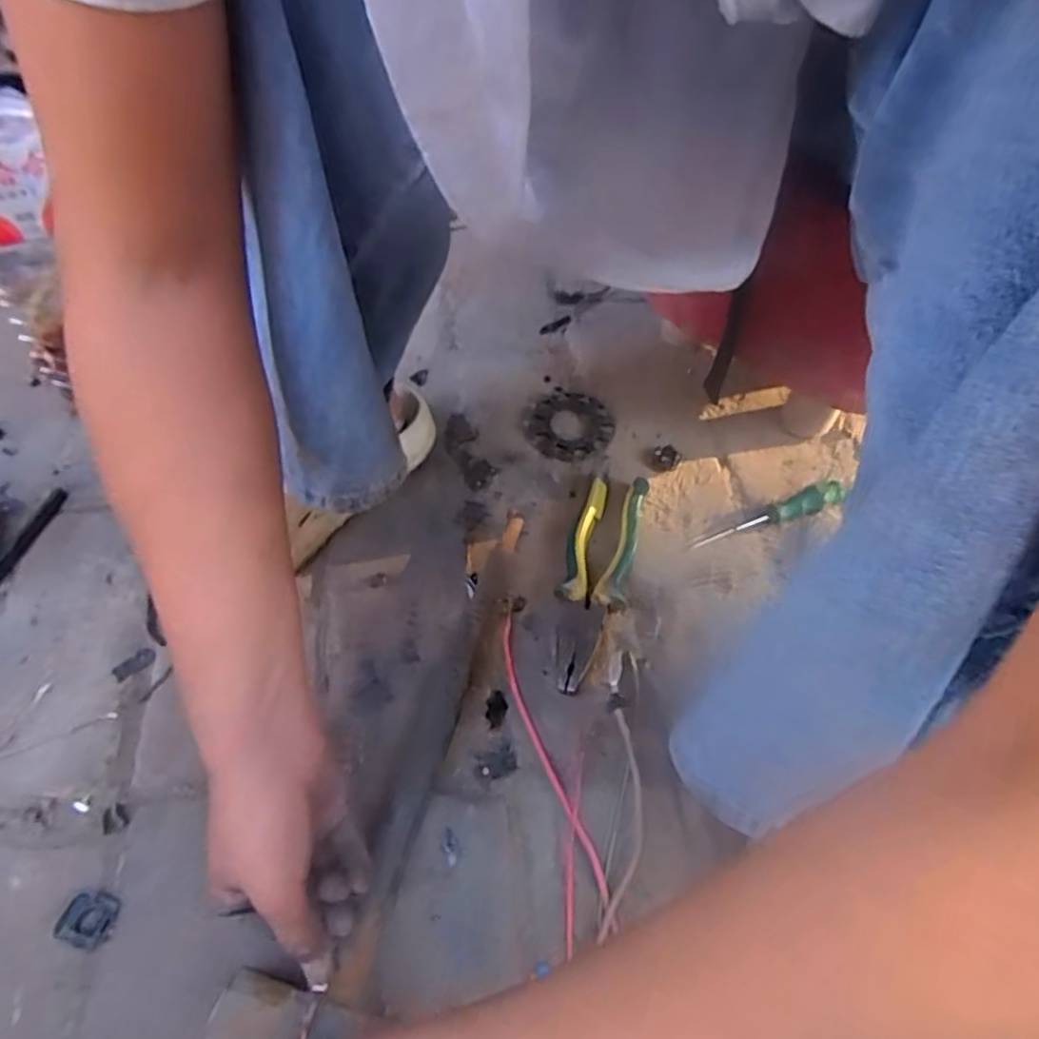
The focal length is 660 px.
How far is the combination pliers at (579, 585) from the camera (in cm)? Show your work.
Opposite edges: (610, 486), (561, 694)
Physical size parallel to the image plane ≈ 16.6 cm
Apparent size = √((610 − 561)² + (694 − 486)²) = 214 px
Distance = focal length × physical size ÷ apparent size = 660 × 16.6 ÷ 214 = 51.2 cm
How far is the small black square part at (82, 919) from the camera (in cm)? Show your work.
Opposite edges: (103, 889), (76, 948)
Physical size parallel to the image plane ≈ 3.7 cm
Apparent size = √((103 − 76)² + (948 − 889)²) = 65 px
Distance = focal length × physical size ÷ apparent size = 660 × 3.7 ÷ 65 = 37.6 cm
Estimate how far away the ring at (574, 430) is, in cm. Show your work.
Opposite edges: (523, 426), (615, 426)
Physical size parallel to the image plane ≈ 8.5 cm
Apparent size = 615 − 523 = 92 px
Distance = focal length × physical size ÷ apparent size = 660 × 8.5 ÷ 92 = 61.0 cm
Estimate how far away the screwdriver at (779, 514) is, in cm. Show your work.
Opposite edges: (698, 547), (848, 485)
Physical size parallel to the image plane ≈ 13.5 cm
Apparent size = √((848 − 698)² + (547 − 485)²) = 162 px
Distance = focal length × physical size ÷ apparent size = 660 × 13.5 ÷ 162 = 55.0 cm
